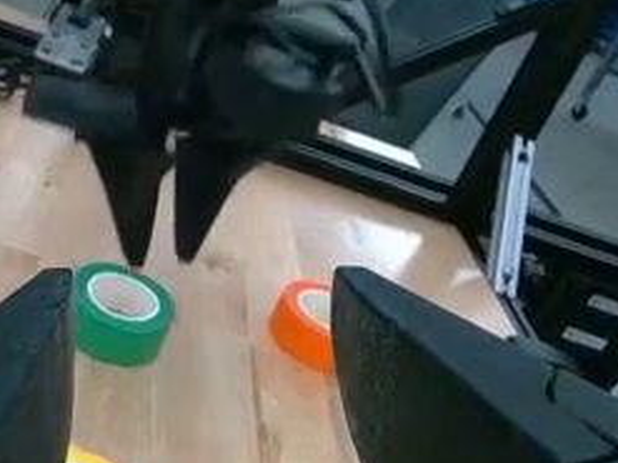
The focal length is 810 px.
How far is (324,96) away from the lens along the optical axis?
15.50 inches

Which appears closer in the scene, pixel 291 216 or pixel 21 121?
pixel 21 121

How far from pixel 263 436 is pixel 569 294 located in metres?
0.516

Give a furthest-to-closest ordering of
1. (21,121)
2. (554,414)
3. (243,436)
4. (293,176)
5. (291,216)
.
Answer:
(293,176), (291,216), (21,121), (243,436), (554,414)

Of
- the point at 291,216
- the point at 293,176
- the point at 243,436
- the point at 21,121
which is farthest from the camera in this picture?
the point at 293,176

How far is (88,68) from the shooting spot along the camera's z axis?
2.397ft

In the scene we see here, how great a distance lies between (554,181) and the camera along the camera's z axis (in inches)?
155.94

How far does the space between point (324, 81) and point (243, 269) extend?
226 millimetres

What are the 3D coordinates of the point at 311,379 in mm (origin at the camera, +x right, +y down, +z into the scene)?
(-2, 88, 512)

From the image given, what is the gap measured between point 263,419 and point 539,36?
469mm

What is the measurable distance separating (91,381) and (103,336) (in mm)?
24

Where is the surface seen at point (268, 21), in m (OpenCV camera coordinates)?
(-0.019, -0.098, 0.376)

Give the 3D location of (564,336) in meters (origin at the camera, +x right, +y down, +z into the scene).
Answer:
(0.246, 0.102, 0.899)

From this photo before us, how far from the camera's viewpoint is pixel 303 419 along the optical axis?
1.560 ft

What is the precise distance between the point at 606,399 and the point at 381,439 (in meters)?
0.027

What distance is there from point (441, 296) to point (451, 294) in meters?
0.017

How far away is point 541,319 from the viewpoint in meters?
0.889

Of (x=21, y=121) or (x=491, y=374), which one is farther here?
(x=21, y=121)

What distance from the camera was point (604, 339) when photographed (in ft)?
2.967

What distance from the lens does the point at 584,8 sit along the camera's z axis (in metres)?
0.743

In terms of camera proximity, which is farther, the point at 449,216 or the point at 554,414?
the point at 449,216

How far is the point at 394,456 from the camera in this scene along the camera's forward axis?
0.094m

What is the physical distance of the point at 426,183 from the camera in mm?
861
